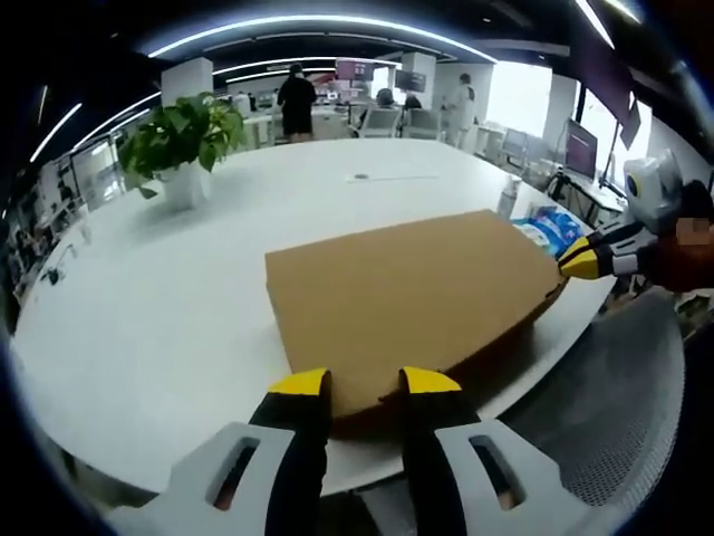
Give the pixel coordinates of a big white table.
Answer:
(156, 290)

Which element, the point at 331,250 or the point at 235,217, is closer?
the point at 331,250

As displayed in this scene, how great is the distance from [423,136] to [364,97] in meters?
1.087

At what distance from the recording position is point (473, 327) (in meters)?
0.147

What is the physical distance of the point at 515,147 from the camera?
3433mm

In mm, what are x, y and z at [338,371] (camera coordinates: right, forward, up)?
(-15, 121, -59)

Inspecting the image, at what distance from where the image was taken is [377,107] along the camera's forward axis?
2201mm

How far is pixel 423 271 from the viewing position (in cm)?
18.6

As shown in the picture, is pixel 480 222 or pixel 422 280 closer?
pixel 422 280

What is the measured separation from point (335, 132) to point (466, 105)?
6.643 feet

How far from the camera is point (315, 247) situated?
20.1 cm

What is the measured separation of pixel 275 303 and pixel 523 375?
0.268 m

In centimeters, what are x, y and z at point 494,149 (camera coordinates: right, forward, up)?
(261.2, 383.8, 236.8)

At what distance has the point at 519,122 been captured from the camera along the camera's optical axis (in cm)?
334.8

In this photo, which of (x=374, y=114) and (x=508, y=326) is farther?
(x=374, y=114)

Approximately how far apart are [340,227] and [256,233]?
156 mm

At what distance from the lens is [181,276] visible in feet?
0.976

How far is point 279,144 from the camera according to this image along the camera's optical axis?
8.695 feet
